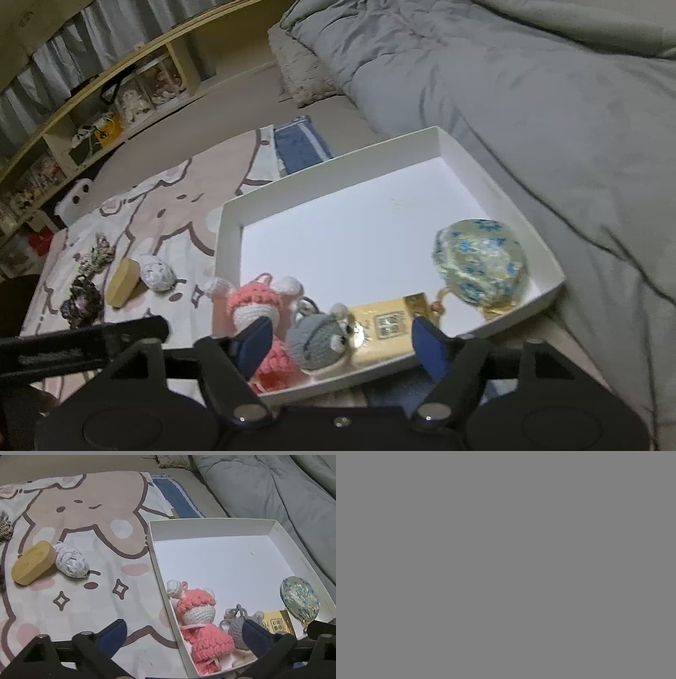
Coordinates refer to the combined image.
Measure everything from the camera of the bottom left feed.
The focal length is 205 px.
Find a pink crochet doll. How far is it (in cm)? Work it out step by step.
Position in the image: (201, 621)
Edges: (180, 631), (214, 617)
Size in pixels = √((214 - 180)² + (631 - 617)²) = 37 px
True size ≈ 4.9 cm
Depth = focal length × true size / size in pixels = 205 × 4.9 / 37 = 27.1 cm
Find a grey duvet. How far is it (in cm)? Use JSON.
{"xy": [281, 465], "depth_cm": 53.8}
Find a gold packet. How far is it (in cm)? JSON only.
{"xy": [279, 621], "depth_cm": 30.3}
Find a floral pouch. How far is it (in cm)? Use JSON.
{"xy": [298, 598], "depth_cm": 33.6}
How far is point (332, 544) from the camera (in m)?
0.363
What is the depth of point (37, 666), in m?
0.057
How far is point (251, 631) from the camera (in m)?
0.125
